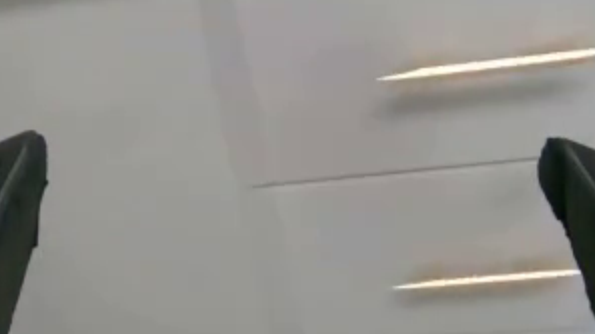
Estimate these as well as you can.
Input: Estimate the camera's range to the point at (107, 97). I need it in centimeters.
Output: 53.4cm
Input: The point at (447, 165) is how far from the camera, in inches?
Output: 22.9in
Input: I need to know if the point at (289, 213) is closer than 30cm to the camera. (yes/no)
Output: no
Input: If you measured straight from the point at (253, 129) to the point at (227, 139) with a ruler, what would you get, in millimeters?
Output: 25mm
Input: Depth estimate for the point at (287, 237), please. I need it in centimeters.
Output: 63.1cm
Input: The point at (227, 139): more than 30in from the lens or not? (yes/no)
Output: no
